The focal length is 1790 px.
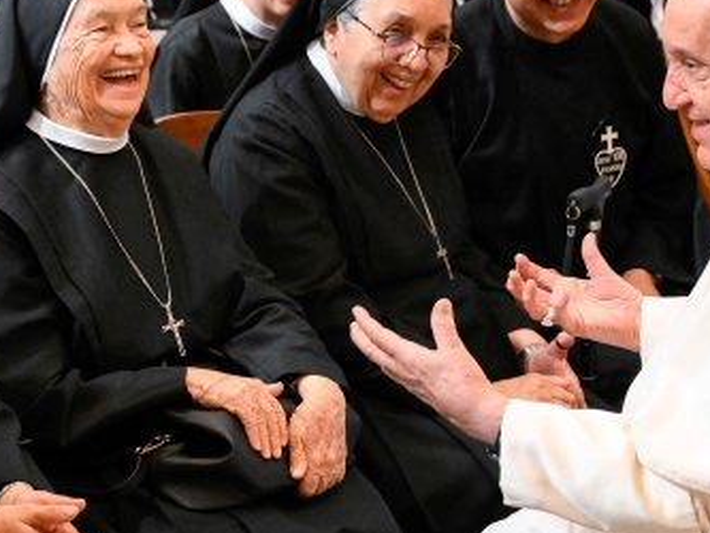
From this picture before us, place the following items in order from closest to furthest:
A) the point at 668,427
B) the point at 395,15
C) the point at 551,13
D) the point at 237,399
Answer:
the point at 668,427 → the point at 237,399 → the point at 395,15 → the point at 551,13

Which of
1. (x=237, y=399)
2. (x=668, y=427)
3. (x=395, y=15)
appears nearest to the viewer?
(x=668, y=427)

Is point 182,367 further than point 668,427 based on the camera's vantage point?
Yes

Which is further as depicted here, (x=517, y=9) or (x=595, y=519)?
(x=517, y=9)

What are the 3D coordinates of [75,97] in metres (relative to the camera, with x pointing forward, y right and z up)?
(3.80, -0.60, 0.36)

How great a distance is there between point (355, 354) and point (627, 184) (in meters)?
1.43

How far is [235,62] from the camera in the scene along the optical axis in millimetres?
5837

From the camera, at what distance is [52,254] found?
3.69 meters

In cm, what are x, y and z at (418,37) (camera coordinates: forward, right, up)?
(432, 15, 55)

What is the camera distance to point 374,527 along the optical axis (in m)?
3.64

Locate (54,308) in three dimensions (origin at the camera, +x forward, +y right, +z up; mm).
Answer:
(3685, -625, -86)

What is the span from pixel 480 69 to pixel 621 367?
991mm

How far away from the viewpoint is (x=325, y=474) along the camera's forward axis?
12.0ft

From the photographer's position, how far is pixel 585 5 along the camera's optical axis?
5.06 m

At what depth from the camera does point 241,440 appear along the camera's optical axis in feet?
11.7

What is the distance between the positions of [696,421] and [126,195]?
4.97 ft

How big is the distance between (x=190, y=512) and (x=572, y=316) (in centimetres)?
84

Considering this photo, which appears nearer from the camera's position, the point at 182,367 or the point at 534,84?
the point at 182,367

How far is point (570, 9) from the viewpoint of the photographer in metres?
5.04

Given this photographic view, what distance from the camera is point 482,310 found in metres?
4.56

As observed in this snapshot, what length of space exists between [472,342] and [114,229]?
109cm

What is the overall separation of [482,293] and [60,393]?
4.62 ft

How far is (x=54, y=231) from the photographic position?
12.2 ft
